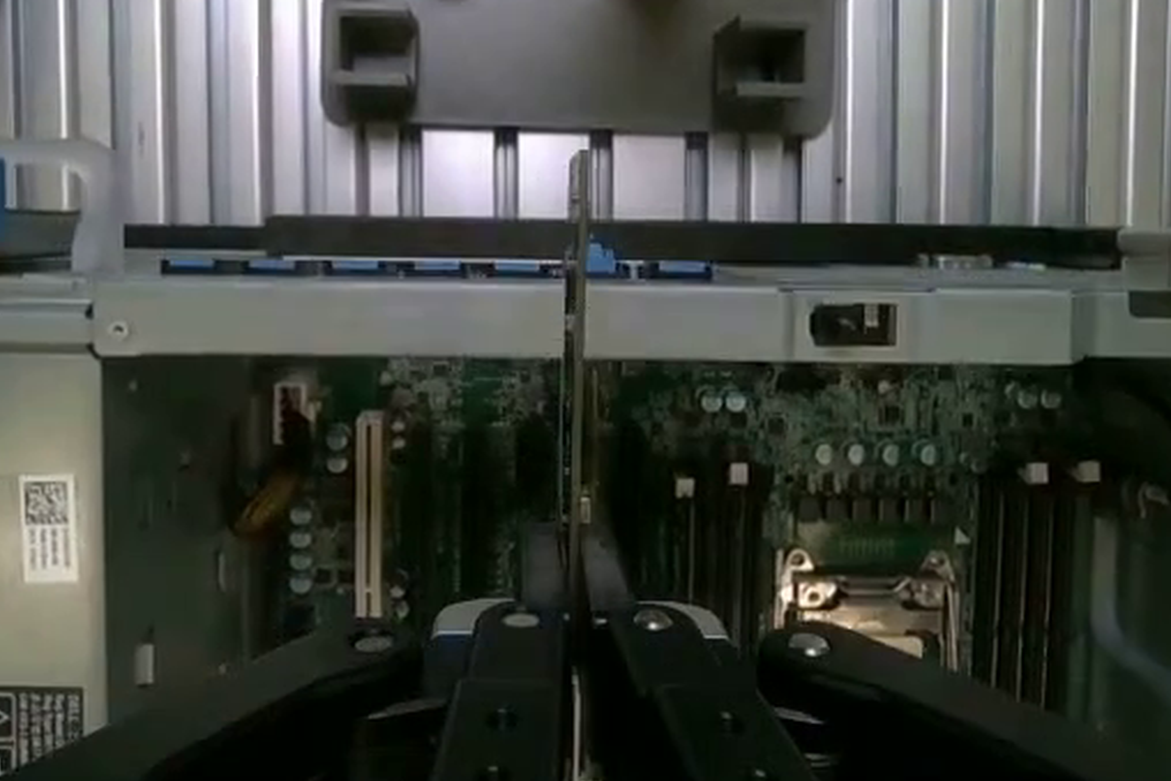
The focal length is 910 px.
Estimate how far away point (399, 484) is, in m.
0.357
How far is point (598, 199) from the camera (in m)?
0.374
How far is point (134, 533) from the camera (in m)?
0.230
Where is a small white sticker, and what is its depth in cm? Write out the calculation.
Pixel: (49, 496)
Edges: (49, 475), (49, 581)
Size in pixels = 581 − 475 = 106 px
Physical size ≈ 2.5 cm
Depth = focal length × physical size ÷ size in pixels = 910 × 2.5 ÷ 106 = 21.5 cm
